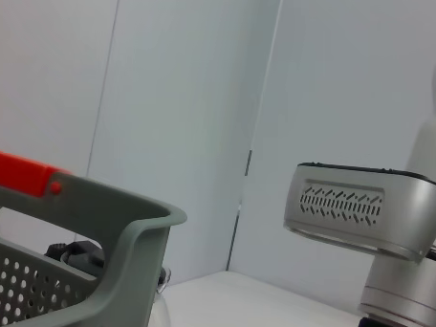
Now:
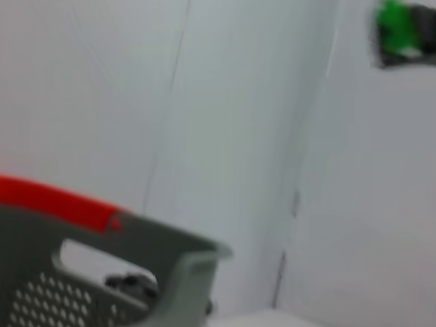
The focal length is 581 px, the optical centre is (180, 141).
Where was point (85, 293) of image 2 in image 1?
[24, 266]
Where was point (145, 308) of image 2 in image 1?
[92, 280]
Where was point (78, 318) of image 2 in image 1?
[18, 294]
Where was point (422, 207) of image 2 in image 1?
[373, 163]
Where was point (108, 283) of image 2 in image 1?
[50, 253]
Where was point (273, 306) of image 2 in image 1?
[227, 268]
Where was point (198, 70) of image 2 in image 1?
[145, 23]
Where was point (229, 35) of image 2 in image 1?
out of view
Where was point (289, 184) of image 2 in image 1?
[241, 144]
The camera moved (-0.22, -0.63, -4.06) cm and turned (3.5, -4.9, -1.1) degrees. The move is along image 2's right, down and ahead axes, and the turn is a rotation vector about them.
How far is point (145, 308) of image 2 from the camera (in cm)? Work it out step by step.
Match in image 1: (92, 280)
Lens distortion: small
With the camera's turn undone = (92, 280) rotated by (-3.5, 4.9, 1.1) degrees = (138, 315)
Parallax in x = 138 − 145 = -7 px, too small to triangulate
Estimated depth ≈ 42.9 cm
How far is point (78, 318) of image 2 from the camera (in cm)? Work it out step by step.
Match in image 1: (18, 294)
Lens distortion: small
With the camera's turn undone = (18, 294) rotated by (-3.5, 4.9, 1.1) degrees = (65, 326)
Parallax in x = 65 − 78 = -13 px
Pixels from centre = 65 − 180 = -115 px
Depth = (focal length × move right − pixels from centre × move ahead) / parallax = (581 × (-0.22) − (-115) × (-4.06)) / (-13) = (-127.82 − 466.9) / (-13) = -594.72 / (-13) = 45.7 cm
